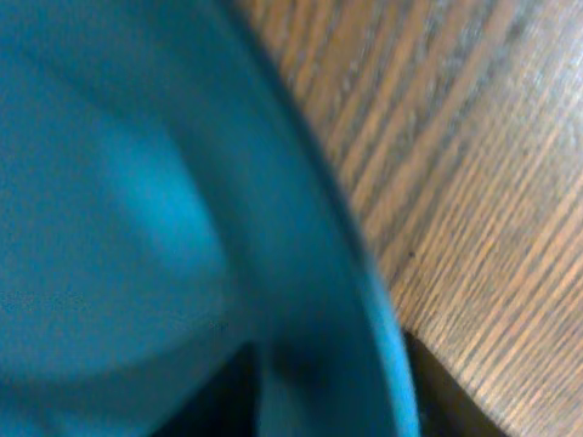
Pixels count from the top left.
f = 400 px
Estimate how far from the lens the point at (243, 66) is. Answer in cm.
7.5
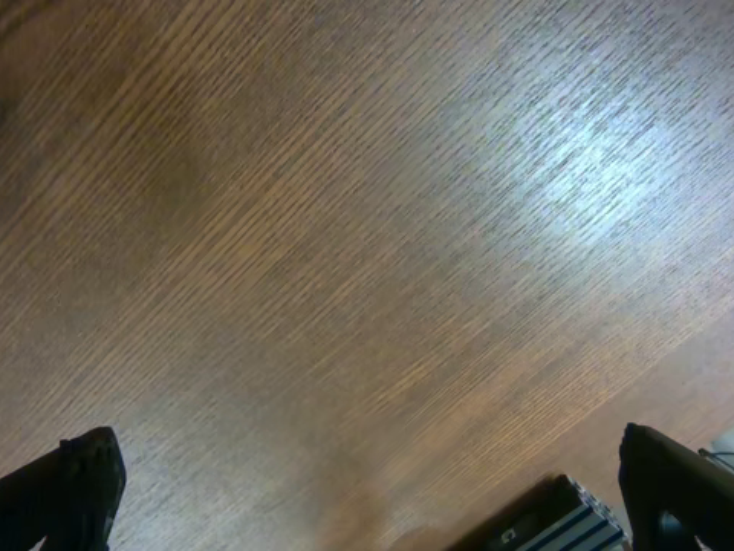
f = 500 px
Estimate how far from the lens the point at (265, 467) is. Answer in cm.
24.7
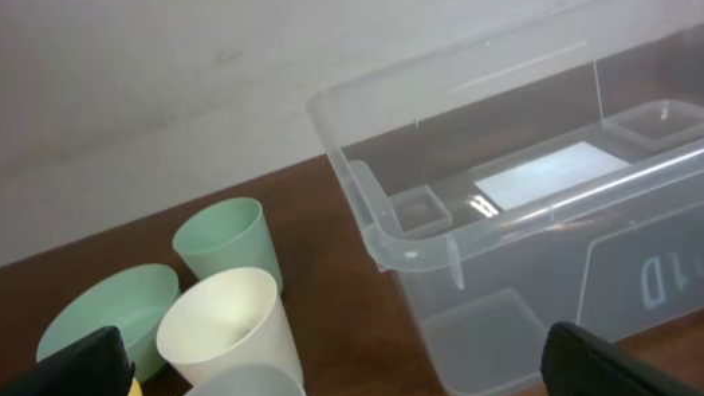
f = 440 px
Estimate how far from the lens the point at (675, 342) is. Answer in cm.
25.7
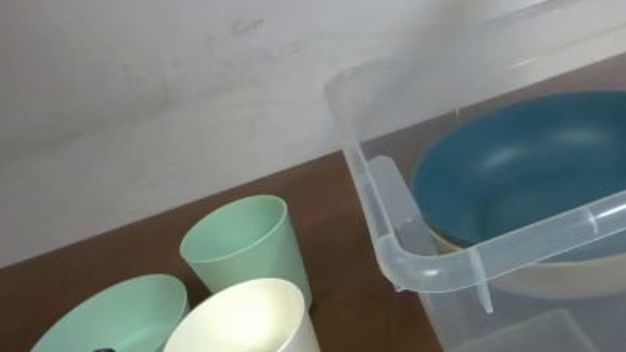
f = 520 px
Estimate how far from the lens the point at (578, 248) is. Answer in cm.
17.7
